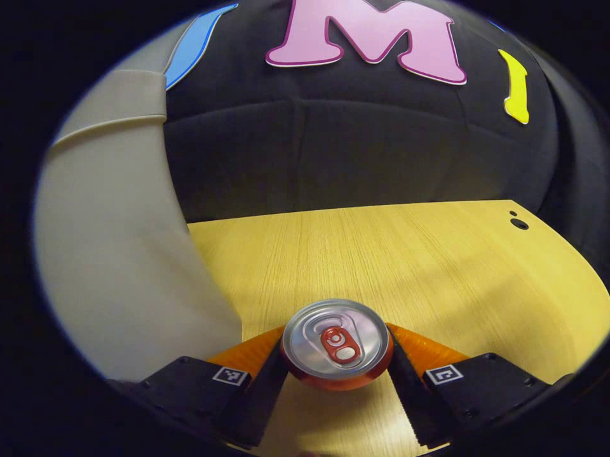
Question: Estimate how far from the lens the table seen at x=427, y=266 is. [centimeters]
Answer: 25.3 centimeters, roughly.

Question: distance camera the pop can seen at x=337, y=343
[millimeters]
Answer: 95 millimeters or so.

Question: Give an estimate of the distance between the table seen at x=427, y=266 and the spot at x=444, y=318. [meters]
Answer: They're about 0.099 meters apart.

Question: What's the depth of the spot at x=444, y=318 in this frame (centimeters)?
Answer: 17.4 centimeters from the camera.

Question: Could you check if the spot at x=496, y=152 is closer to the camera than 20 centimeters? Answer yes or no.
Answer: no

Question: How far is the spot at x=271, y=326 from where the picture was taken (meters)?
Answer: The camera is 0.206 meters from the spot at x=271, y=326.

